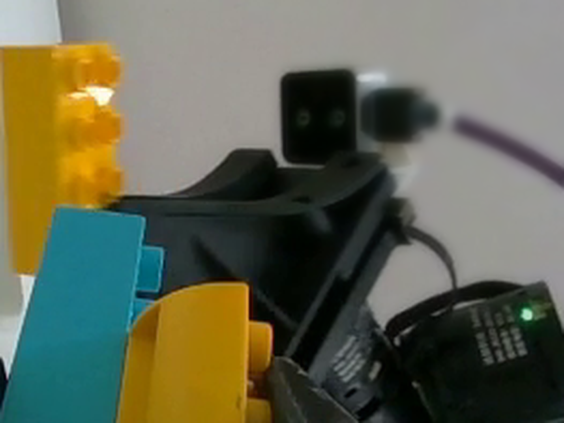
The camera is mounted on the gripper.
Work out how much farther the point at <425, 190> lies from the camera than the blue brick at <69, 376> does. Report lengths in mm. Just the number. 728
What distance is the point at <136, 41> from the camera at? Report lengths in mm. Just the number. 916
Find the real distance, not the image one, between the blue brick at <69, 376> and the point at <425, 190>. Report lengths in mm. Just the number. 750
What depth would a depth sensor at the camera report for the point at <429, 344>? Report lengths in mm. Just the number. 347
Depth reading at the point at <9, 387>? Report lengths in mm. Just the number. 132
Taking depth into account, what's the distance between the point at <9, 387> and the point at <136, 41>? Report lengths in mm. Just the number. 820
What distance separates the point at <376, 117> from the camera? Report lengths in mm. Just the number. 361
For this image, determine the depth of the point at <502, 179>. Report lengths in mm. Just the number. 858
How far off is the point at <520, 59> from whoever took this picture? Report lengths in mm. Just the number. 871
